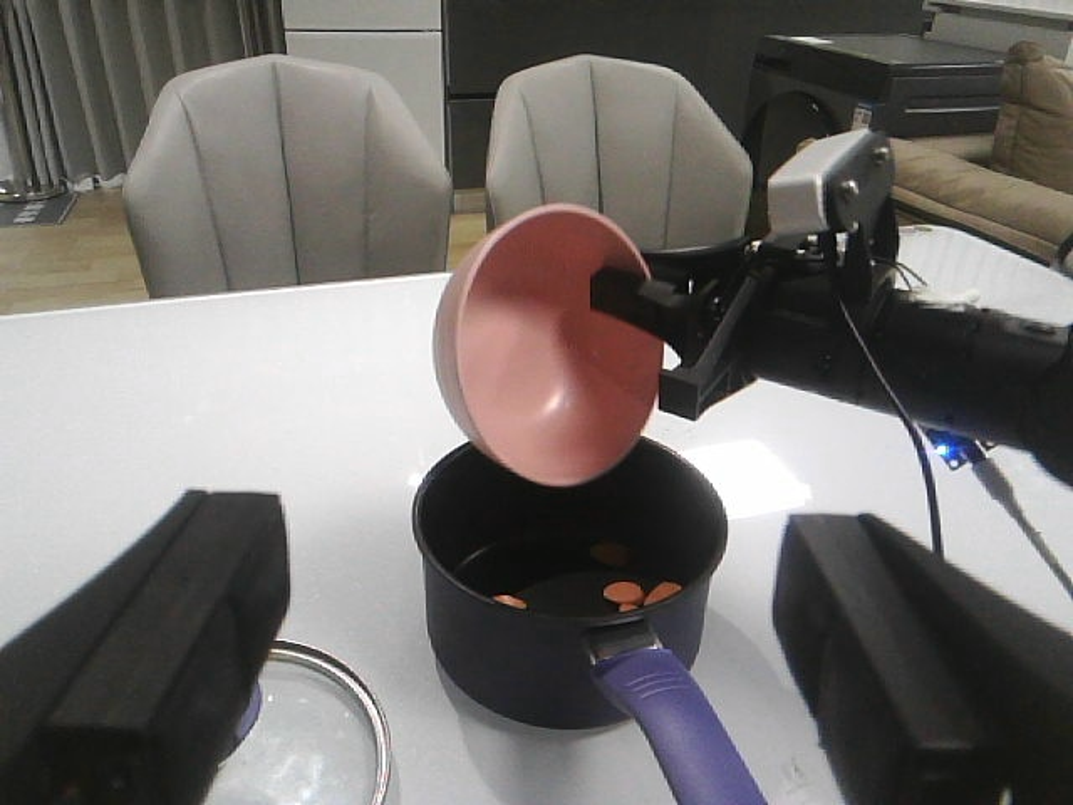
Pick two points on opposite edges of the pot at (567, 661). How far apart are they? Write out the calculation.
Real span: about 14.5 cm
Edges: (433, 647), (705, 610)
Span in pixels = sqrt((705 - 433)^2 + (647 - 610)^2) = 275 px
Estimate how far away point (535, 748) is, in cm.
41.0
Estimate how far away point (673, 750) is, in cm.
31.4
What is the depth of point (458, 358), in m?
0.35
